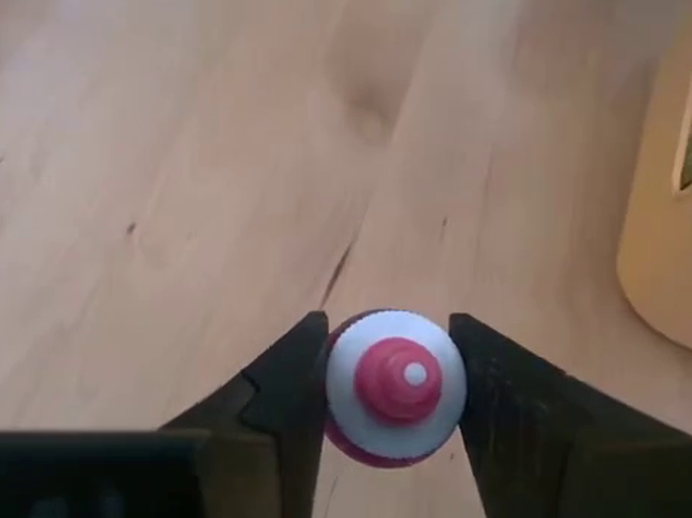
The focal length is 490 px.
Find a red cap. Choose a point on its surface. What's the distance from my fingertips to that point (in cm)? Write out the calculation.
Where the fingertips would meet: at (386, 348), depth ≈ 10.9 cm
Red cap: at (396, 383), depth ≈ 8.1 cm
Forward = object depth - fingertip depth = 8.1 - 10.9 = -2.8 cm
Right of the fingertips ≈ -0.1 cm
Down from the fingertips ≈ 0.1 cm
Distance = √(forward² + right² + down²) = √((-2.8)² + (-0.1)² + 0.1²) = 2.8 cm
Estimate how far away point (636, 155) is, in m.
0.21
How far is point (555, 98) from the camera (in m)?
0.22
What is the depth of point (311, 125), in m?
0.20
